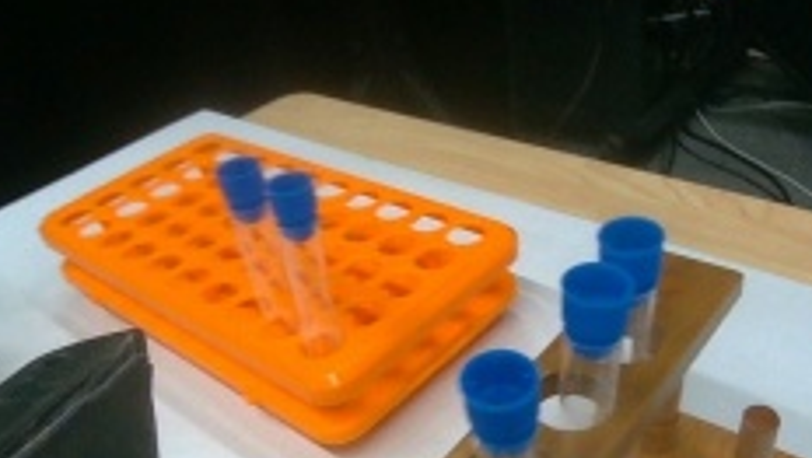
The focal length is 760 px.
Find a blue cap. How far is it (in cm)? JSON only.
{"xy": [498, 372], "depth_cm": 15.6}
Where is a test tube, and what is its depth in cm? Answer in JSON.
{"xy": [288, 190], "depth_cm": 24.7}
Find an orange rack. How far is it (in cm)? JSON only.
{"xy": [421, 256], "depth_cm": 33.5}
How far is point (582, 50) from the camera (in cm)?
155.6
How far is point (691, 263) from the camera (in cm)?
24.1
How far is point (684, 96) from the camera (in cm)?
181.1
